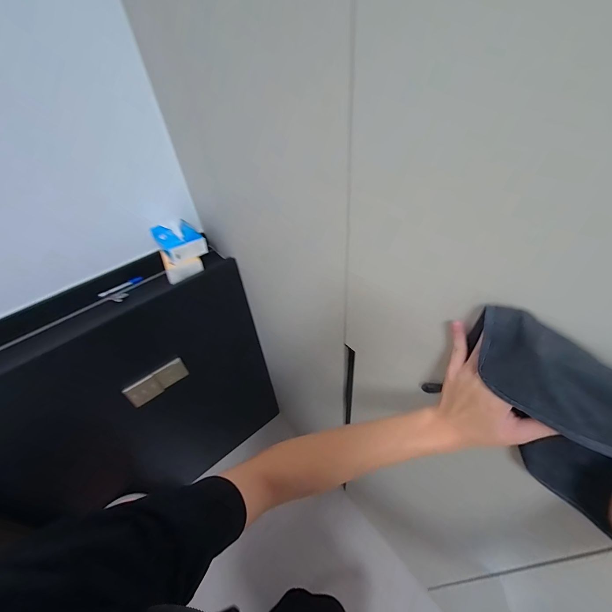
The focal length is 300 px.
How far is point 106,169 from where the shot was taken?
2.247 ft

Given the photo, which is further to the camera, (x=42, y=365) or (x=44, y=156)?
(x=42, y=365)

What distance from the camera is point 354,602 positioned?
1145 mm

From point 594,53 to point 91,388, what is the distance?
1390mm

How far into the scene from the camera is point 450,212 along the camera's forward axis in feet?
2.729

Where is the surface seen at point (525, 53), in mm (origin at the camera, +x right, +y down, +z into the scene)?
(490, -563, 677)

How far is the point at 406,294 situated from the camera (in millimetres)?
888

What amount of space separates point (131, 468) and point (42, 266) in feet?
2.010

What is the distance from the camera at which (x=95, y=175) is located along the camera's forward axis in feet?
2.188

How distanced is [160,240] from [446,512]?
129.8 centimetres

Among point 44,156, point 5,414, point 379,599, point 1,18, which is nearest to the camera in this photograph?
point 1,18

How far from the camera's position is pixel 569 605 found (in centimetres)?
76.8

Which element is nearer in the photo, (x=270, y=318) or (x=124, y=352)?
(x=124, y=352)

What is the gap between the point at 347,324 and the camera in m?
0.934

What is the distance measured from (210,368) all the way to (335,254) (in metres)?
0.602

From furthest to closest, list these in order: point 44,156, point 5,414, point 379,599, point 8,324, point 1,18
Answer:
1. point 379,599
2. point 8,324
3. point 5,414
4. point 44,156
5. point 1,18

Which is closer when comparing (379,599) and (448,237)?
(448,237)

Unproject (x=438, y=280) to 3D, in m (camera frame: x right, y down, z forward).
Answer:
(0.374, -0.072, 0.859)

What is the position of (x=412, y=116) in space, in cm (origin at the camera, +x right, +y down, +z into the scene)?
(27.1, -48.2, 76.9)

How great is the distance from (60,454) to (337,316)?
82.1cm

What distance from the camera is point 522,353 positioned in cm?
27.3

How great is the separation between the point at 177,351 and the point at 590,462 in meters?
0.961

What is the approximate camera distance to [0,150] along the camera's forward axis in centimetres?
44.0
